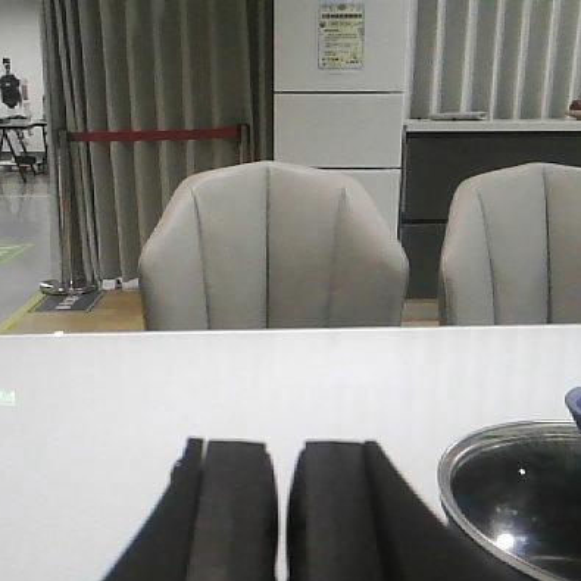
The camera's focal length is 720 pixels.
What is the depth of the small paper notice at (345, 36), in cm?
297.4
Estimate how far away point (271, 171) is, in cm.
138.5
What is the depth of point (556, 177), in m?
1.388
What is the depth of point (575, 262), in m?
1.360
